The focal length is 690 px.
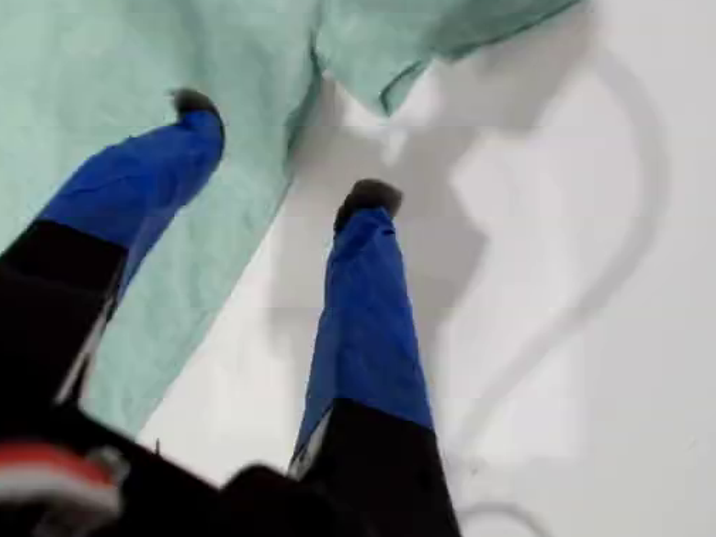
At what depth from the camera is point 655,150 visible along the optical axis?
20.8 centimetres

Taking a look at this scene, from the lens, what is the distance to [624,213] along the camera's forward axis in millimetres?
215

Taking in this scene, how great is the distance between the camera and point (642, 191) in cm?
21.2

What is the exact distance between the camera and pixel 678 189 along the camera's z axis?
208mm

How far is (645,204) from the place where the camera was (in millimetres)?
212

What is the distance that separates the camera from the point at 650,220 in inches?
8.37
